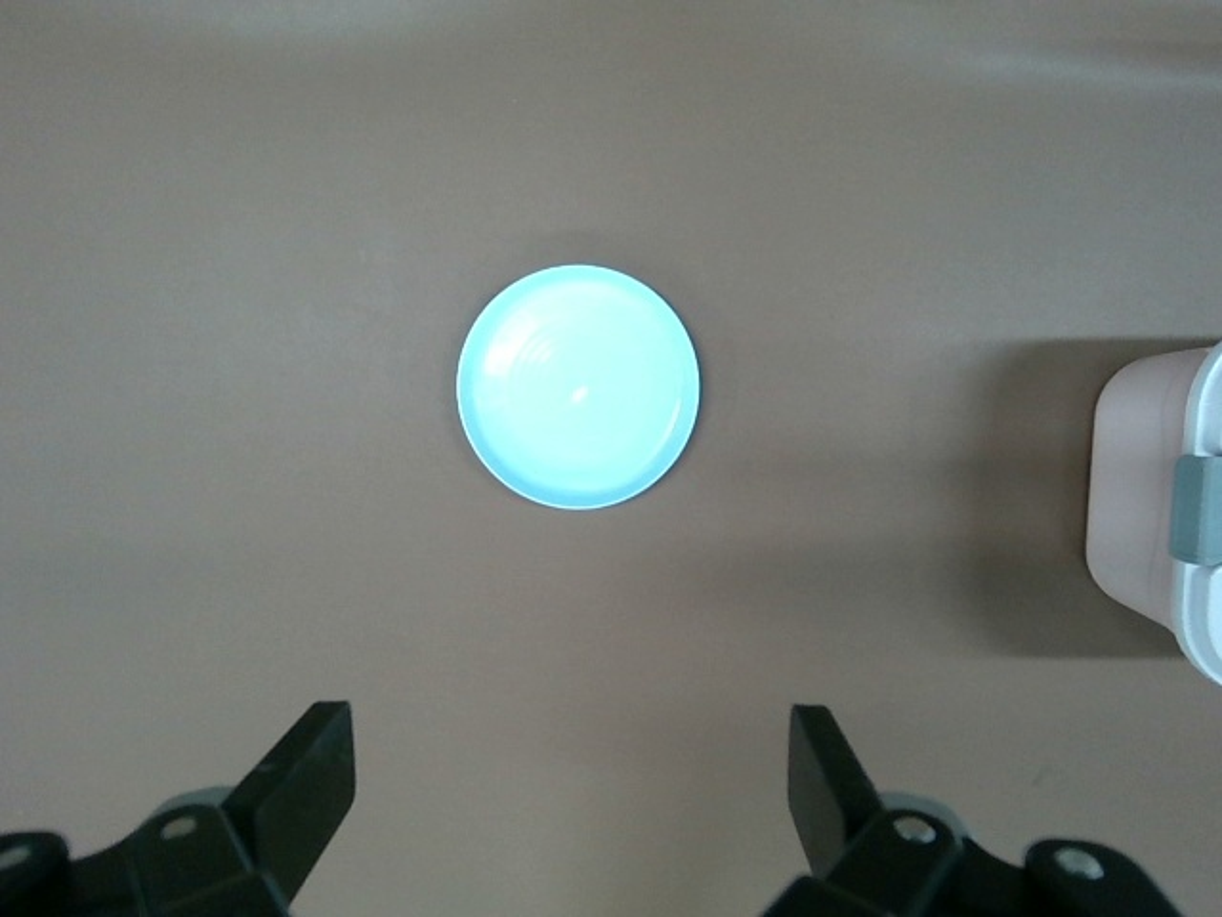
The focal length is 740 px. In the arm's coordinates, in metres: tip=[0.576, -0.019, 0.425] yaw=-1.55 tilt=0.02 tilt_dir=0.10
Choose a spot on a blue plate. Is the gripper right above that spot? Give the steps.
Blue plate: at (579, 388)
Going straight down, the gripper lands at: (606, 509)
Error right in the picture ≈ -0.019 m
Error up in the picture ≈ 0.095 m
Picture right, in the arm's axes = (cos(yaw), sin(yaw)) = (cos(-1.55), sin(-1.55)) = (0.021, -1.000)
Picture up, in the arm's axes = (-sin(yaw), cos(yaw)) = (1.000, 0.021)
Move = error right × picture right + error up × picture up = -0.019 × (0.021, -1.000) + 0.095 × (1.000, 0.021) = (0.095, 0.021) m
New position = tip + move = (0.576, -0.019) + (0.095, 0.021) = (0.671, 0.002) m
Distance to move = √(0.095² + 0.021²) = 0.097 m
Lined up (within 0.02 m)? 0.097 ≥ 0.02, so no
